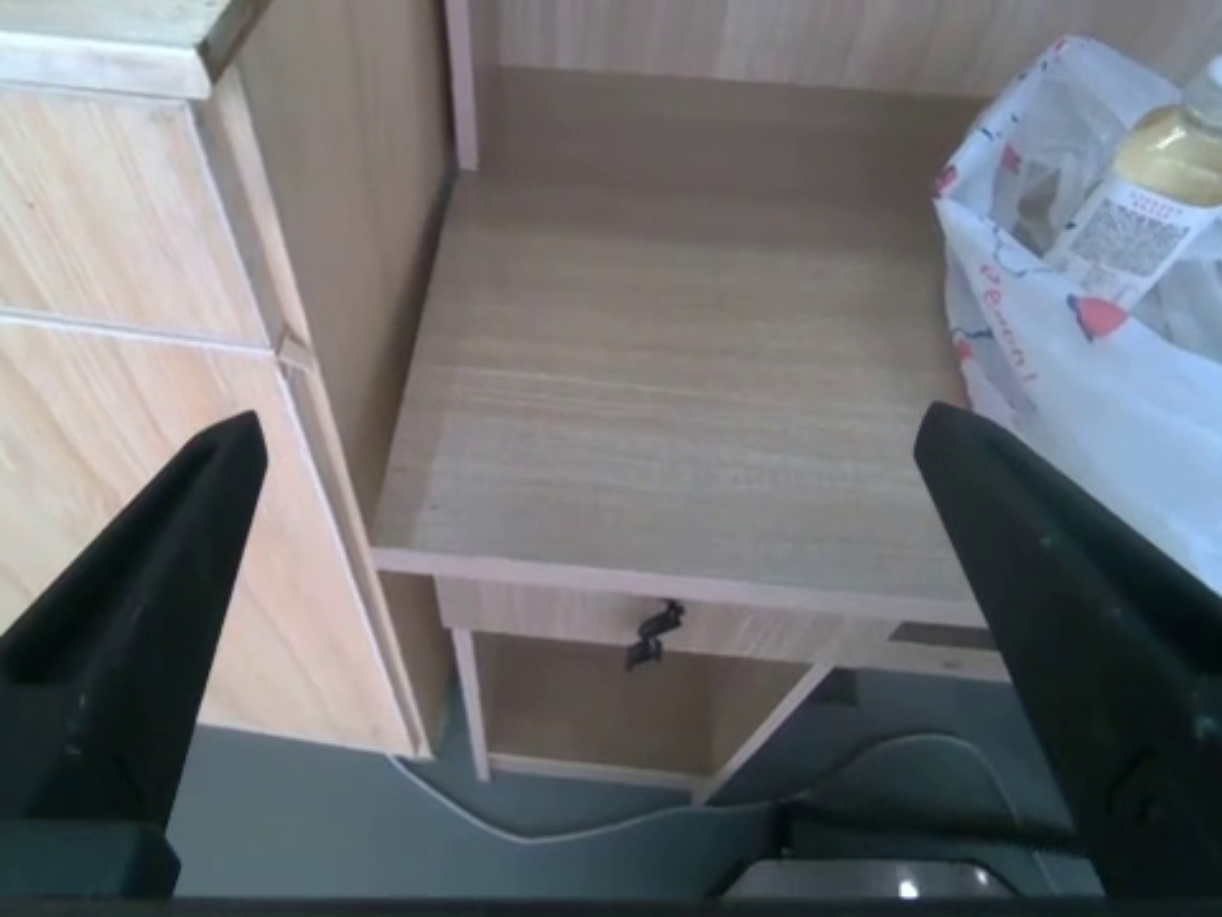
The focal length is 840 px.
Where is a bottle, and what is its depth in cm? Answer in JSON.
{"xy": [1185, 161], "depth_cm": 41.5}
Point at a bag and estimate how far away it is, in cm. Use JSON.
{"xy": [1162, 398], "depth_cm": 38.4}
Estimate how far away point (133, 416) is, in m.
0.437
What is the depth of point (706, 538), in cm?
44.1
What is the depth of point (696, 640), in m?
0.528
